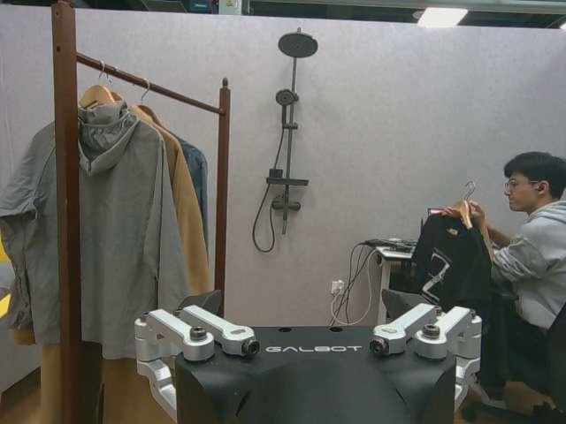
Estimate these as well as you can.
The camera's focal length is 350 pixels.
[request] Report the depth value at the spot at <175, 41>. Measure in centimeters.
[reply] The depth is 227.7cm.
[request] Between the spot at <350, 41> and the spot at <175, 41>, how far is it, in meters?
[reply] About 1.145m apart.
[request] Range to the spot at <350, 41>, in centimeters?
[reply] Roughly 224.0cm.
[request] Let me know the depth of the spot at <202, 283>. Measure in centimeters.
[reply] Its depth is about 100.1cm.
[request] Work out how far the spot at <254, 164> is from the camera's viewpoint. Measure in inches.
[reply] It's roughly 92.3in from the lens.
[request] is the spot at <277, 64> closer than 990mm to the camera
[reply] No
